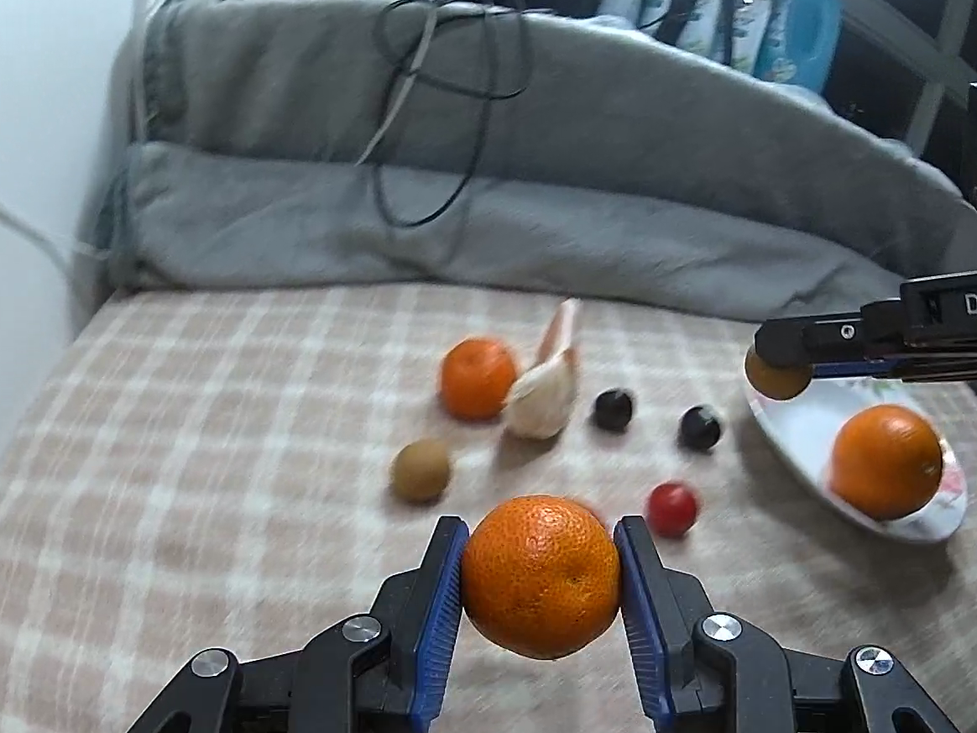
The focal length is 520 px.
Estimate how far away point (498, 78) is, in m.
0.315
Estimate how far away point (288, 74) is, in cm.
28.1
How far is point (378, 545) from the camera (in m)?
0.192
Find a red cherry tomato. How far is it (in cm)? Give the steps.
Position in the image: (673, 508)
Edge pixels: (673, 481), (673, 540)
Apparent size = 540 - 481 = 59 px
Physical size: about 2.7 cm
Depth = focal length * physical size / apparent size = 520 * 2.7 / 59 = 23.8 cm
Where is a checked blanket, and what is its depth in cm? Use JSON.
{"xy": [173, 511], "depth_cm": 17.4}
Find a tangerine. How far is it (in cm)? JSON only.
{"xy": [540, 574], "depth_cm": 9.6}
